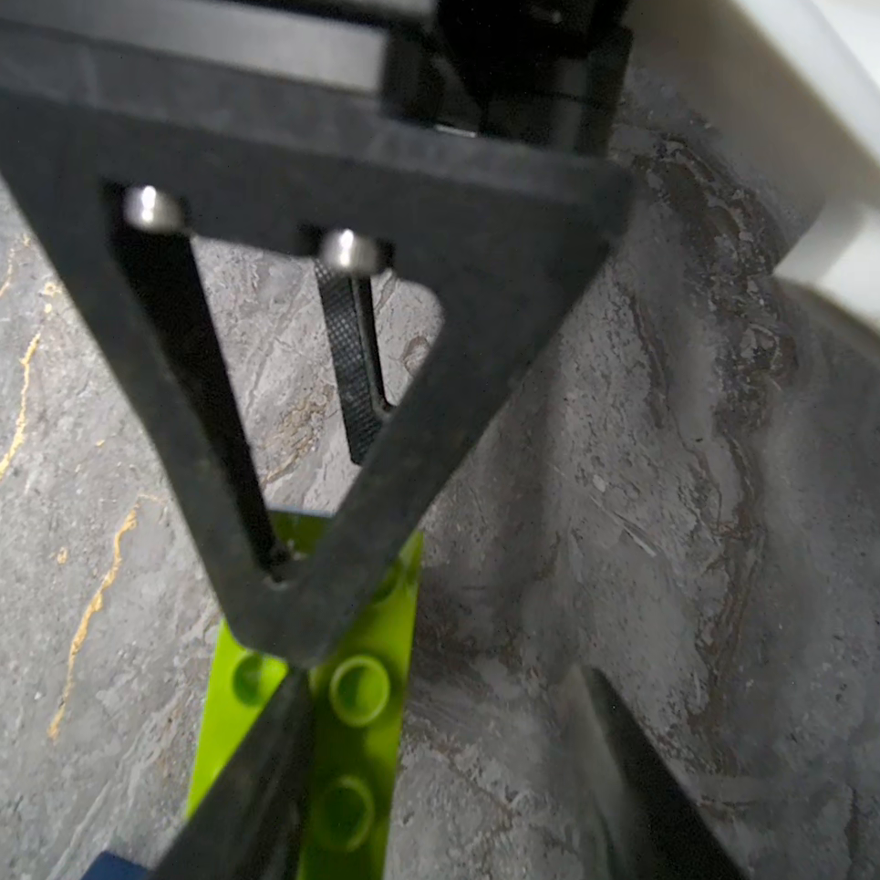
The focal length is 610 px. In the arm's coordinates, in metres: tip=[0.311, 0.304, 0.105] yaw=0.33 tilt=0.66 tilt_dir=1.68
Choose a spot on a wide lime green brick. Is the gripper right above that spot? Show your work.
Wide lime green brick: at (363, 680)
Going straight down, the gripper lands at: (396, 592)
Error right in the image ≈ -0.014 m
Error up in the image ≈ 0.005 m, after correcting for the viewing angle (in raw pixels, the point is below the landing spot)
Image right, in the arm's axes = (cos(yaw), sin(yaw)) = (cos(0.33), sin(0.33)) = (0.946, 0.324)
Image up, in the arm's axes = (-sin(yaw), cos(yaw)) = (-0.324, 0.946)
Move = error right * image right + error up * image up = -0.014 * (0.946, 0.324) + 0.005 * (-0.324, 0.946) = (-0.015, 0.000) m
Target = tip + move = (0.311, 0.304) + (-0.015, 0.000) = (0.296, 0.304) m
Length of the move = sqrt((-0.015)^2 + 0.000^2) = 0.015 m
Lined up (within 0.02 m)? 0.015 < 0.02, so yes
